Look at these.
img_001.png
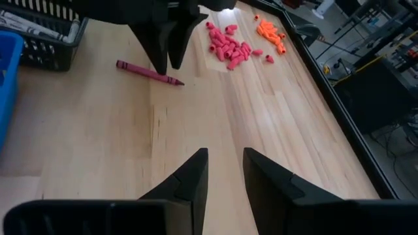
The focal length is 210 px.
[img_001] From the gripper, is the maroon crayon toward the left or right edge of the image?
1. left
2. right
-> 1
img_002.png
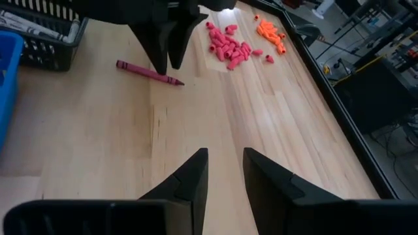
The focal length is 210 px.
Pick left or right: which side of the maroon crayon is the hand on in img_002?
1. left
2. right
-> 2
